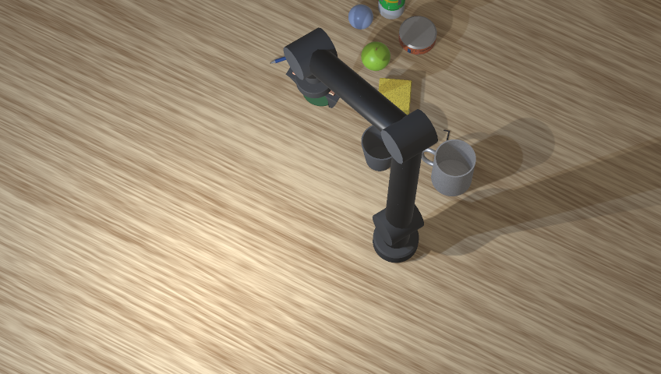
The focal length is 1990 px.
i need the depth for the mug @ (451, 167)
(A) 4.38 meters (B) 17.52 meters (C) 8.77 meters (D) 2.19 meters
(A) 4.38 meters

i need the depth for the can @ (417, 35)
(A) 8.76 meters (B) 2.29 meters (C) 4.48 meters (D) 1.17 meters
(C) 4.48 meters

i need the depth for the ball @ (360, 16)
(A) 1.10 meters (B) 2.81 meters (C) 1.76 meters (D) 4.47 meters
(D) 4.47 meters

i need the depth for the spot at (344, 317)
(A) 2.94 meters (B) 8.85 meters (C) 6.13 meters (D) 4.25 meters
(D) 4.25 meters

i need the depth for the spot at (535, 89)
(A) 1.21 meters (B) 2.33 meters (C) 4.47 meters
(C) 4.47 meters

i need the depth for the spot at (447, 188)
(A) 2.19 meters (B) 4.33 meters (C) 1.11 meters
(B) 4.33 meters

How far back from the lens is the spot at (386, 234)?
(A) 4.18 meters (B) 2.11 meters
(A) 4.18 meters

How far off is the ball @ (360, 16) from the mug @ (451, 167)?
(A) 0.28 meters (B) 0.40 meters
(B) 0.40 meters

